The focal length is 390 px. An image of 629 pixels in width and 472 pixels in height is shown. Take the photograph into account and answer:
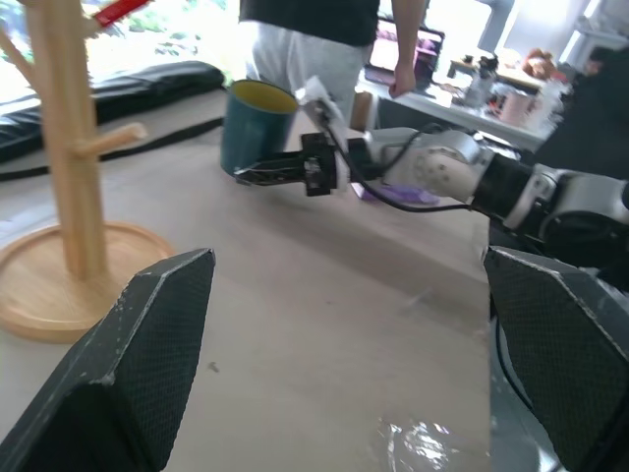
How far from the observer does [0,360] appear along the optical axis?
21.2 cm

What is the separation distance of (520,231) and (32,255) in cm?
39.9

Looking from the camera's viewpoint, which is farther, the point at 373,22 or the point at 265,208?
the point at 373,22

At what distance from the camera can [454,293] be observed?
0.37 m

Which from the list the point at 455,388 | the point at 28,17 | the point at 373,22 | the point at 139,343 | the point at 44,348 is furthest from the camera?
the point at 373,22

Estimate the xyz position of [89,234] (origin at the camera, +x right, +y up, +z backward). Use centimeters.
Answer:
(-14.9, 0.2, -25.6)

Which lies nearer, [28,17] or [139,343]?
[139,343]

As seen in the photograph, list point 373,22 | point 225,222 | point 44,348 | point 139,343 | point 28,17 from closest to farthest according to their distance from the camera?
point 139,343 < point 28,17 < point 44,348 < point 225,222 < point 373,22

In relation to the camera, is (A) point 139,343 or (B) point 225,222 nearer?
(A) point 139,343

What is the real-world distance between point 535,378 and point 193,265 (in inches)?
2.90

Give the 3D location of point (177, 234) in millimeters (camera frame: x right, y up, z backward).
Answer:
(-125, 3, -351)

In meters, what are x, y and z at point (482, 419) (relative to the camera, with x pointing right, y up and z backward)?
(0.110, -0.120, -0.255)

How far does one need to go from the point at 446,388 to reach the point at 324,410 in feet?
0.30

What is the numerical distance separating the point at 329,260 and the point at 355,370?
0.13 meters

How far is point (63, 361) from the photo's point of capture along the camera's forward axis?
6.1cm

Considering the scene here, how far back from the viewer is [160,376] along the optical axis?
68mm

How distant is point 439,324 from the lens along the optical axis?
326 millimetres

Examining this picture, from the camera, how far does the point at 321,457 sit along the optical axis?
0.21m

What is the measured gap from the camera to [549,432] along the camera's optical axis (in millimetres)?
70

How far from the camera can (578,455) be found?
0.207 ft

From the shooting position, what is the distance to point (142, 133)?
200 millimetres

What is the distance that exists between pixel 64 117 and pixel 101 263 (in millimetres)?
104

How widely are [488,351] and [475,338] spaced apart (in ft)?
0.05
